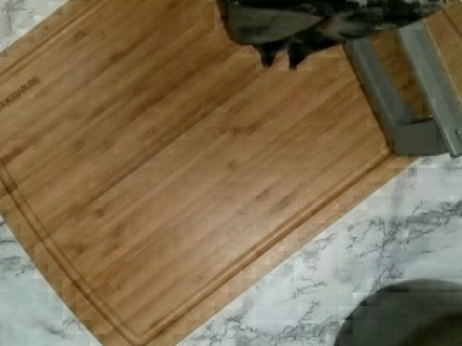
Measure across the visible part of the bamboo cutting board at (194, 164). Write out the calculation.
Physical span ≈ 28.7 cm
Endpoints: (73, 2), (271, 267)
Apparent span = √((271 − 73)² + (267 − 2)²) = 331 px
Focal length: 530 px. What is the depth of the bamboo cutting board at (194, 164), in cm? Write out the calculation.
Depth = focal length × physical span / apparent span = 530 × 28.7 / 331 = 46.0 cm
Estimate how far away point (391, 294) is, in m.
0.426
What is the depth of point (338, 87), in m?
0.454
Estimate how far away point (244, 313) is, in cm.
45.7
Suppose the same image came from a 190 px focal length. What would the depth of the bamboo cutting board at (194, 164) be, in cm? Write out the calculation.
Depth = focal length × physical span / apparent span = 190 × 28.7 / 331 = 16.5 cm
